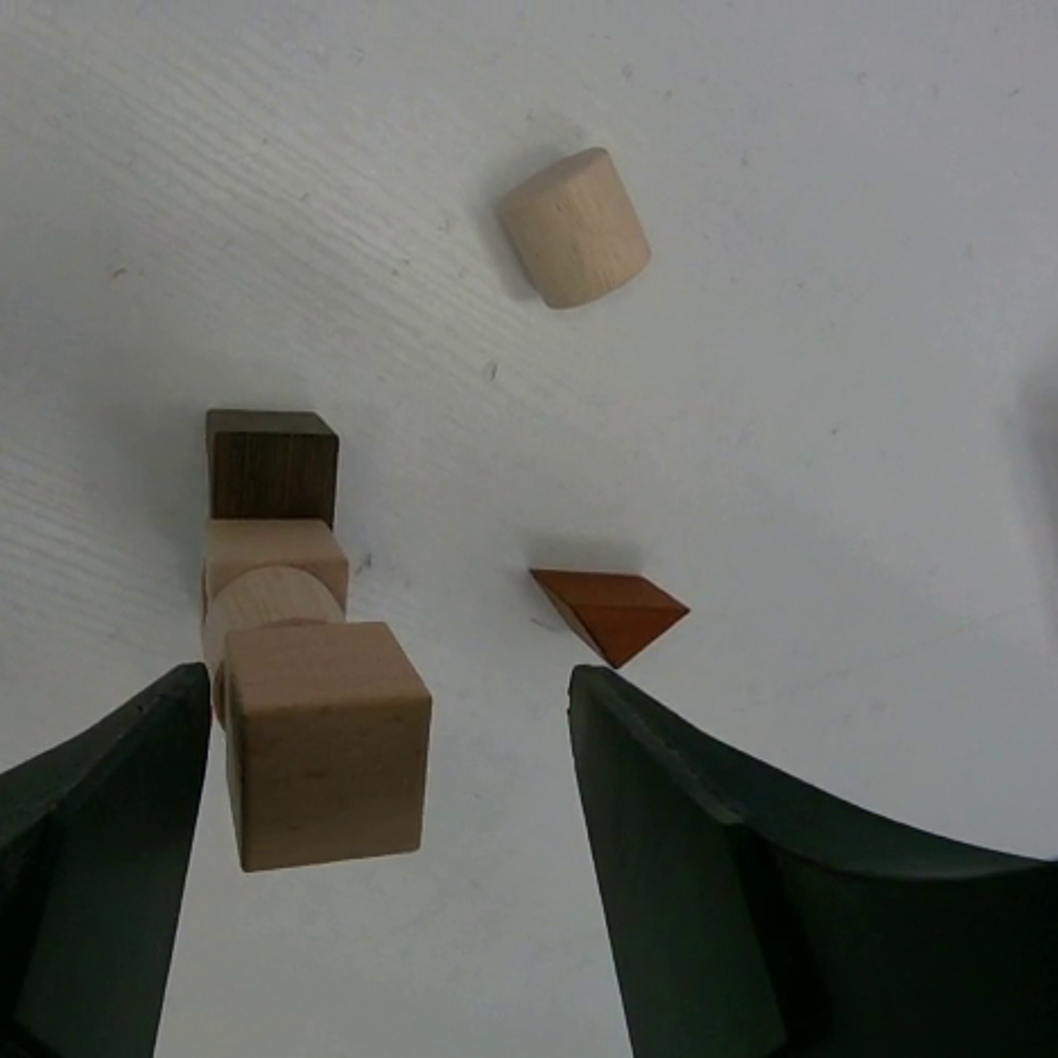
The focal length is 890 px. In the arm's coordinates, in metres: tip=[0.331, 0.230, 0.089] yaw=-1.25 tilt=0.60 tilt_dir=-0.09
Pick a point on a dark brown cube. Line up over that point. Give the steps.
Dark brown cube: pixel (272, 469)
Going straight down, the gripper lands at: (398, 663)
Offset right in the image ≈ -0.011 m
Offset up in the image ≈ 0.018 m
Image right, in the arm's axes = (cos(yaw), sin(yaw)) = (cos(-1.25), sin(-1.25)) = (0.315, -0.949)
Image up, in the arm's axes = (-sin(yaw), cos(yaw)) = (0.949, 0.315)
Move = offset right × image right + offset up × image up = -0.011 × (0.315, -0.949) + 0.018 × (0.949, 0.315) = (0.014, 0.016) m
Goal = tip + move = (0.331, 0.230) + (0.014, 0.016) = (0.345, 0.246) m
Distance to move = √(0.014² + 0.016²) = 0.021 m
Already lined up (within 0.02 m)? 0.021 ≥ 0.02, so no
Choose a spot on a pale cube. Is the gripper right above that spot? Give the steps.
Pale cube: pixel (319, 742)
Going straight down, the gripper lands at: (398, 663)
Offset right in the image ≈ -0.016 m
Offset up in the image ≈ -0.004 m
Image right, in the arm's axes = (cos(yaw), sin(yaw)) = (cos(-1.25), sin(-1.25)) = (0.315, -0.949)
Image up, in the arm's axes = (-sin(yaw), cos(yaw)) = (0.949, 0.315)
Move = offset right × image right + offset up × image up = -0.016 × (0.315, -0.949) + (-0.004) × (0.949, 0.315) = (-0.009, 0.014) m
Goal = tip + move = (0.331, 0.230) + (-0.009, 0.014) = (0.322, 0.244) m
Distance to move = √((-0.009)² + 0.014²) = 0.017 m
Lined up (within 0.02 m)? 0.017 < 0.02, so yes
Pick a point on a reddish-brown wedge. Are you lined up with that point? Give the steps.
Reddish-brown wedge: pixel (606, 611)
Going straight down, the gripper lands at: (398, 663)
Offset right in the image ≈ 0.080 m
Offset up in the image ≈ -0.029 m (as if seen from straight overhead; perspective puts the point's pixel above the landing spot)
Image right, in the arm's axes = (cos(yaw), sin(yaw)) = (cos(-1.25), sin(-1.25)) = (0.315, -0.949)
Image up, in the arm's axes = (-sin(yaw), cos(yaw)) = (0.949, 0.315)
Move = offset right × image right + offset up × image up = 0.080 × (0.315, -0.949) + (-0.029) × (0.949, 0.315) = (-0.002, -0.085) m
Goal = tip + move = (0.331, 0.230) + (-0.002, -0.085) = (0.329, 0.145) m
Distance to move = √((-0.002)² + (-0.085)²) = 0.085 m
Lined up (within 0.02 m)? 0.085 ≥ 0.02, so no
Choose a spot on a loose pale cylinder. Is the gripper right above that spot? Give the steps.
Loose pale cylinder: pixel (575, 227)
Going straight down, the gripper lands at: (398, 663)
Offset right in the image ≈ 0.063 m
Offset up in the image ≈ 0.072 m
Image right, in the arm's axes = (cos(yaw), sin(yaw)) = (cos(-1.25), sin(-1.25)) = (0.315, -0.949)
Image up, in the arm's axes = (-sin(yaw), cos(yaw)) = (0.949, 0.315)
Move = offset right × image right + offset up × image up = 0.063 × (0.315, -0.949) + 0.072 × (0.949, 0.315) = (0.088, -0.037) m
Goal = tip + move = (0.331, 0.230) + (0.088, -0.037) = (0.419, 0.193) m
Distance to move = √(0.088² + (-0.037)²) = 0.095 m
Lined up (within 0.02 m)? 0.095 ≥ 0.02, so no
